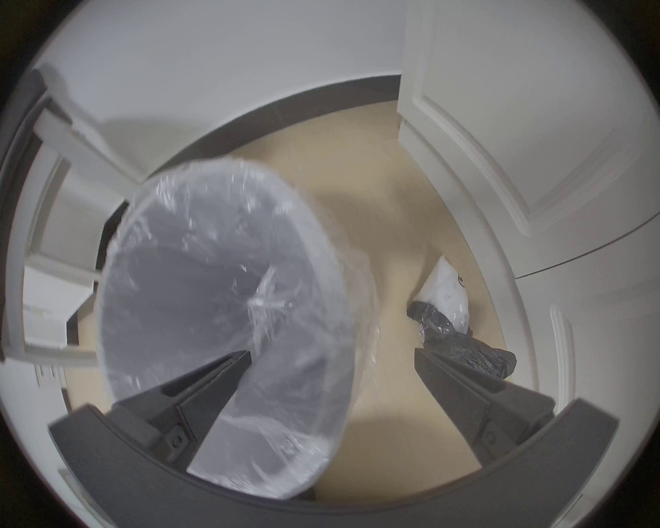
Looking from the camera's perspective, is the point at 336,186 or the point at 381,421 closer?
the point at 381,421

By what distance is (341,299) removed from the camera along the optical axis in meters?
0.064

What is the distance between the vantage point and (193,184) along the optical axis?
0.328 ft

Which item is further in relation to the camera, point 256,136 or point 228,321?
point 256,136

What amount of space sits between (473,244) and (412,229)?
0.404 ft

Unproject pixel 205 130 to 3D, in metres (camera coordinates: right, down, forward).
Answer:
(-0.351, -0.377, 0.361)

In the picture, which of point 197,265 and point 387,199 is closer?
point 197,265

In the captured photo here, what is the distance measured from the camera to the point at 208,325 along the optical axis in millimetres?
192

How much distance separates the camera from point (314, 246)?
0.236 ft

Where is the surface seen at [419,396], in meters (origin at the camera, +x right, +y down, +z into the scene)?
(0.153, 0.226, 0.240)

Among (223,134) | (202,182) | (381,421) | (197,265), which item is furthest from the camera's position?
(223,134)

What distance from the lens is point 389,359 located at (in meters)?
0.266

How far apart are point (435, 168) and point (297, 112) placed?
1.349 ft

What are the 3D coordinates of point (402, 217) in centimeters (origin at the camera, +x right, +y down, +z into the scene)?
(14.3, -9.2, 33.0)

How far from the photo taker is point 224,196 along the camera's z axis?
10.9cm

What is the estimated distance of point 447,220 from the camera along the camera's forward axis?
0.315 meters

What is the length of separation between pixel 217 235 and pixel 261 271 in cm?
6.9

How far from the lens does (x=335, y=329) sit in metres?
0.061

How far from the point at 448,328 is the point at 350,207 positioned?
0.901ft

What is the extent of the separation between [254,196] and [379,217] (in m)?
0.283

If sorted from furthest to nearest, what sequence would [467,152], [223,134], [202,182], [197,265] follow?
[223,134] → [467,152] → [197,265] → [202,182]

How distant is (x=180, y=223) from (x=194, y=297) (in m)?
0.098

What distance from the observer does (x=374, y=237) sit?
32.7cm
